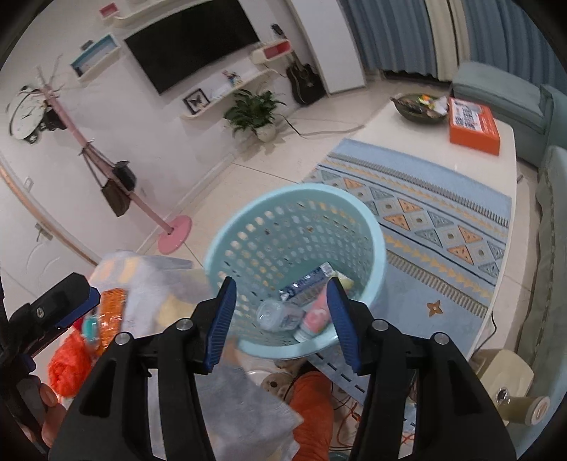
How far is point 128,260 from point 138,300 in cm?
9.7

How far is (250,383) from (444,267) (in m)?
0.470

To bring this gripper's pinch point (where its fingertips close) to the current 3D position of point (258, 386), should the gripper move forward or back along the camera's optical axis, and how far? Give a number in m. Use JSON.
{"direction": "forward", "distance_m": 0.071}

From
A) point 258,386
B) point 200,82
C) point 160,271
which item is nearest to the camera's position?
point 258,386

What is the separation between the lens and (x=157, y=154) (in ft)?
4.751

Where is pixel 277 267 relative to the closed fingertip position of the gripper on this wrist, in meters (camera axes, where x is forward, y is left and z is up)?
(0.330, 0.014, -0.043)

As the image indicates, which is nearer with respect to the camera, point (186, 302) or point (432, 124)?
point (186, 302)

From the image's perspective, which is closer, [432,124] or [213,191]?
[432,124]

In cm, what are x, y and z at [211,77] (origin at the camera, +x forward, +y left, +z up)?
(143.9, 61.3, 129.1)

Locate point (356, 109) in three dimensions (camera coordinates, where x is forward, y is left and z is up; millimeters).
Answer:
(1738, -679, 1135)

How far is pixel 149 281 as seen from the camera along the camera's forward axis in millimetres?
238

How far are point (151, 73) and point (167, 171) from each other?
0.840 m

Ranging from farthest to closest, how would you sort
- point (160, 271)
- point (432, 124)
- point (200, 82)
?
point (200, 82) → point (432, 124) → point (160, 271)

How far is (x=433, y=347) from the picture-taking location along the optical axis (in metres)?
0.058

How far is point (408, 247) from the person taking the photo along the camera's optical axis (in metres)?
0.474

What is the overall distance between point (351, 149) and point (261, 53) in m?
1.548

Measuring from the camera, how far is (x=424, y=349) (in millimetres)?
63

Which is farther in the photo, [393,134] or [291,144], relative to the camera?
[291,144]

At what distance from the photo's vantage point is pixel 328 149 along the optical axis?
4.920ft

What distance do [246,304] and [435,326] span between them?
1.285ft

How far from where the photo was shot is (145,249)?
165.4 cm

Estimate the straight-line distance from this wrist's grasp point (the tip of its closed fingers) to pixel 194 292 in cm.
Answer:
16.8

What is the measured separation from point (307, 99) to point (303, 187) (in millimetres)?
2189

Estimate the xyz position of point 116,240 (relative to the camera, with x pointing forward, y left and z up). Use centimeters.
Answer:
(144.9, 140.9, -8.8)

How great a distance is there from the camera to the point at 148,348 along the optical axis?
0.061 m

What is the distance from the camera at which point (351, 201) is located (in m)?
0.298

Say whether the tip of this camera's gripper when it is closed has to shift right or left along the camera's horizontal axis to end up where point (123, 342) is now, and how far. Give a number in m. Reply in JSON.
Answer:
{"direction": "left", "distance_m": 0.060}
